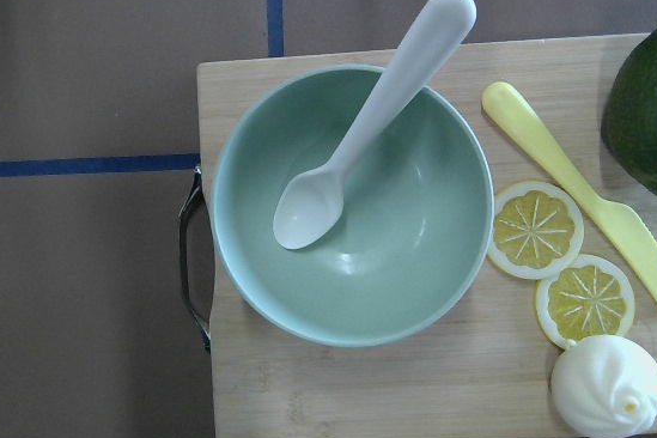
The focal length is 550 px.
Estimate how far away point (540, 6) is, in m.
0.34
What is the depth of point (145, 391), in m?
0.36
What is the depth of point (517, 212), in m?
0.33
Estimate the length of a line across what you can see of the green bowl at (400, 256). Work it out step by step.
Real span ≈ 13.4 cm
Edges: (352, 66), (352, 346)
Span in pixels = 346 - 66 = 280 px
